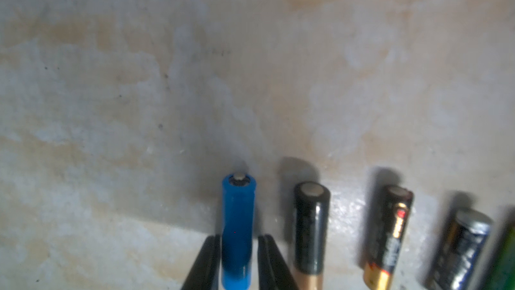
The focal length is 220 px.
[request] The blue battery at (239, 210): how do the jaws need to move on all three axes to get there?
A: left by 0.2 cm, up by 2.1 cm, back by 0.1 cm B: left by 0.2 cm, down by 2.1 cm, back by 0.1 cm
[reply] A
